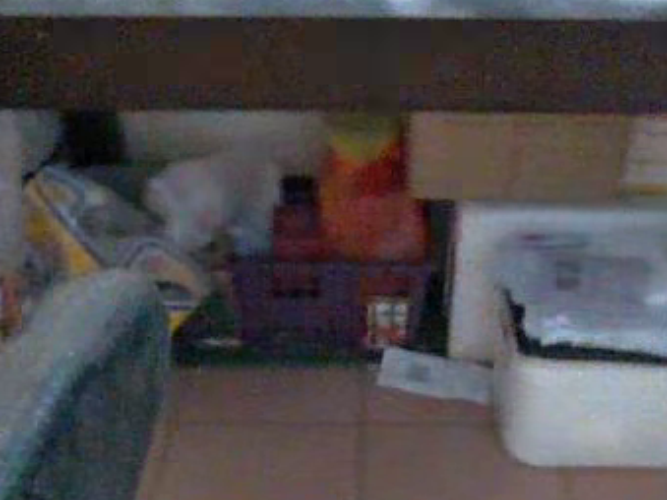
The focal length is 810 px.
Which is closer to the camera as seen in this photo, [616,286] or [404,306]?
[616,286]

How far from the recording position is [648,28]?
534 millimetres

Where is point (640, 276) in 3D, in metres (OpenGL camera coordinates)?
(0.408, -0.035, -1.033)

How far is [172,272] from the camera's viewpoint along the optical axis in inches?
45.77

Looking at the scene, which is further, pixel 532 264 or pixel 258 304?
pixel 258 304

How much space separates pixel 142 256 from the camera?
1138 mm

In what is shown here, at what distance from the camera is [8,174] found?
1.13 m

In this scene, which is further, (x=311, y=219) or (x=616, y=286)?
(x=311, y=219)

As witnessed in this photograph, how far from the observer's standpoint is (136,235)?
114.8 centimetres

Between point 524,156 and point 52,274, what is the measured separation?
0.67m

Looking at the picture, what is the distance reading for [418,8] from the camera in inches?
20.56

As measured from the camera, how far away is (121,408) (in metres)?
0.08

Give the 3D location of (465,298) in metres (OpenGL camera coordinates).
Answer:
(0.205, -0.073, -1.214)

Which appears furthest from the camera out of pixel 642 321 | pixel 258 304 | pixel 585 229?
pixel 258 304

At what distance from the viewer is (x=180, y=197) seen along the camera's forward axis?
46.80 inches

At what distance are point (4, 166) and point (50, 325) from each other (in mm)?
1141

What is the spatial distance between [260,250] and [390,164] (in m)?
0.25

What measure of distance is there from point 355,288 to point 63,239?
17.10 inches

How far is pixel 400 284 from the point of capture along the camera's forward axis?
4.083 ft

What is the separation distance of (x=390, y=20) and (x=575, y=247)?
66.4 centimetres

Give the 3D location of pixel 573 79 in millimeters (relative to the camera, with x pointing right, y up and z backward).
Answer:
(171, 121, -558)

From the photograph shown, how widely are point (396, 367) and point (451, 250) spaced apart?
218 millimetres

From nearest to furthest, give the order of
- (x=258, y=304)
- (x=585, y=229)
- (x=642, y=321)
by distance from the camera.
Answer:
(x=642, y=321), (x=585, y=229), (x=258, y=304)
